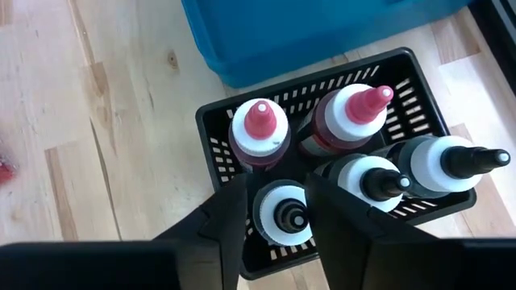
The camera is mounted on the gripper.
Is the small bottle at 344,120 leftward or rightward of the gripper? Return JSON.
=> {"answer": "right"}
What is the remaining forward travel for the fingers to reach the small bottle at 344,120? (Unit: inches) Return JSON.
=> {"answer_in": 1.0}
